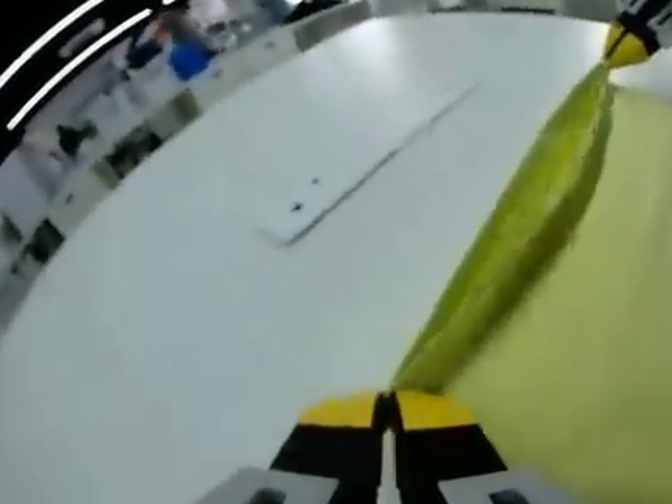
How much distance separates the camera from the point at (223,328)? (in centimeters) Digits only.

20.9

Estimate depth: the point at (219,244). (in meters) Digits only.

0.278

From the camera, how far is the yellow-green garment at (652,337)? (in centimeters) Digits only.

9.2

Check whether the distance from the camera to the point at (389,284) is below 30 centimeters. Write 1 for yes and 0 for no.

1

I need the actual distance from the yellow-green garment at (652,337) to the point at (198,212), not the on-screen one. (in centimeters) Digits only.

38.6

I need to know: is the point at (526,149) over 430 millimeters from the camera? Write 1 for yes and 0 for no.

0

